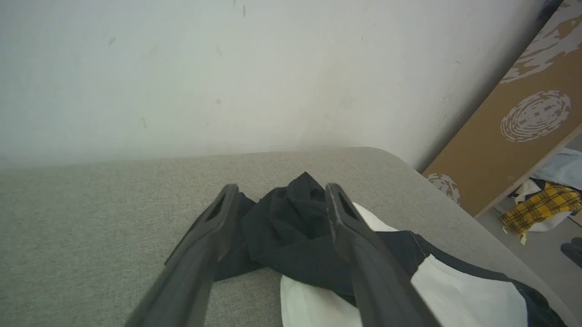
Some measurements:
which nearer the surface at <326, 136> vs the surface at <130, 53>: the surface at <130, 53>
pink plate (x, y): can't see any pink plate
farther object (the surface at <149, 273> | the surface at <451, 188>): the surface at <451, 188>
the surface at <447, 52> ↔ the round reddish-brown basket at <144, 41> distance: round reddish-brown basket not found
